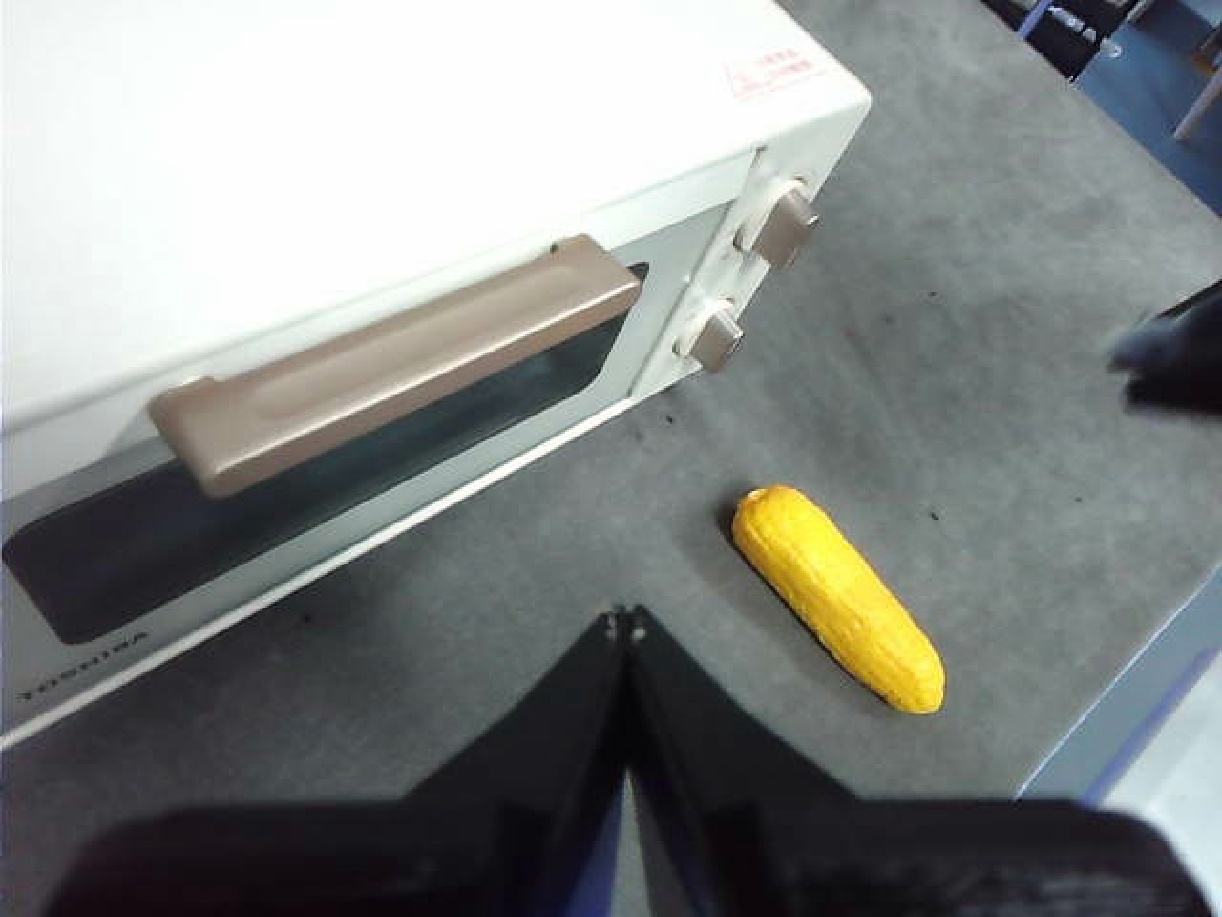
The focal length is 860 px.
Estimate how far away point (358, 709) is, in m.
0.368
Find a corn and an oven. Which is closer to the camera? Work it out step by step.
Corn: at (839, 597), depth ≈ 42.9 cm
Oven: at (382, 155), depth ≈ 24.8 cm
Comparison: 24.8 < 42.9
Closer: oven
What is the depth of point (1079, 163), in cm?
77.1
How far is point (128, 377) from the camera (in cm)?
19.7
